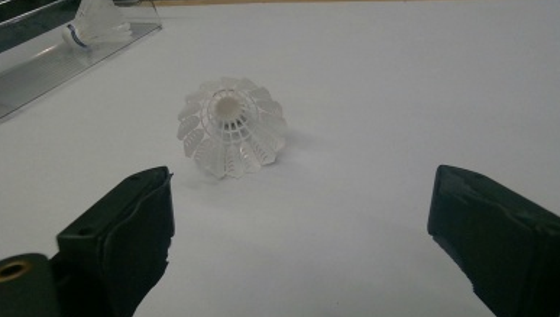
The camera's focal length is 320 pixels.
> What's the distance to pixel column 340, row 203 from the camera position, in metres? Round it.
0.17 m
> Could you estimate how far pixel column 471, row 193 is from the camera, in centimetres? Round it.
8 cm
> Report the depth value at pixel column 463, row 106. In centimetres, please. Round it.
22 cm
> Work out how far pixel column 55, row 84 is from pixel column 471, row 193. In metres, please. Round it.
0.44 m
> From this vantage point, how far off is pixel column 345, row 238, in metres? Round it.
0.16 m
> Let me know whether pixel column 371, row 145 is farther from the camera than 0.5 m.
Nope
